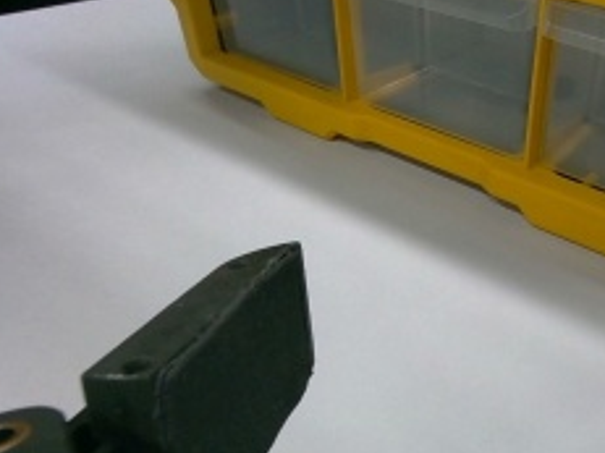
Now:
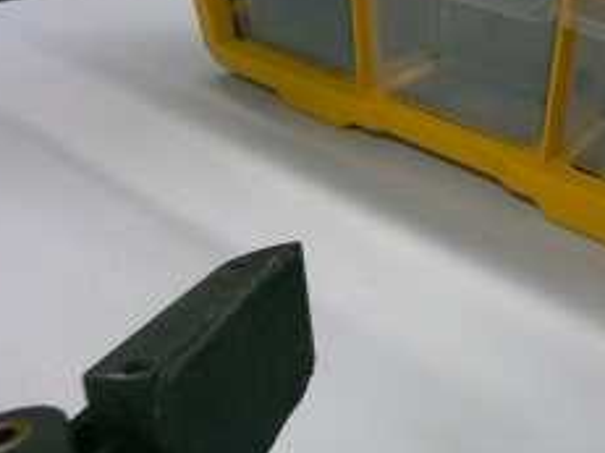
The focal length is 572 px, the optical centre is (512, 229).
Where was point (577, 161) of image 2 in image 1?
[559, 167]
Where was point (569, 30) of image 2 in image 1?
[548, 39]
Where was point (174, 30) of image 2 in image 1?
[160, 43]
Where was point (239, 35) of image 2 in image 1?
[224, 48]
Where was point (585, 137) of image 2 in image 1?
[567, 143]
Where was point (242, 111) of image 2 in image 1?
[228, 123]
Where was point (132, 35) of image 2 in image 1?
[117, 49]
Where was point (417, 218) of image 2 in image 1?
[403, 226]
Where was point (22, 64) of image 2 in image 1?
[6, 79]
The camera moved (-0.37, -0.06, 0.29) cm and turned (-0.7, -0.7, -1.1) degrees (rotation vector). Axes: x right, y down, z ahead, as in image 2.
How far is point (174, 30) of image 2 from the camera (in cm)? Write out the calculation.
Match in image 1: (160, 43)
Lens distortion: small
Corrected for the turn = (160, 43) rotated by (0.7, 0.7, 1.1) degrees = (172, 30)
Disparity in x = 172 - 174 = -2 px, too small to triangulate
Depth by eye: about 44.1 cm
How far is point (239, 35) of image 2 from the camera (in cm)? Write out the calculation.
Match in image 1: (224, 48)
Lens distortion: small
Corrected for the turn = (224, 48) rotated by (0.7, 0.7, 1.1) degrees = (235, 36)
Disparity in x = 235 - 239 = -4 px, too small to triangulate
Depth by eye: about 37.5 cm
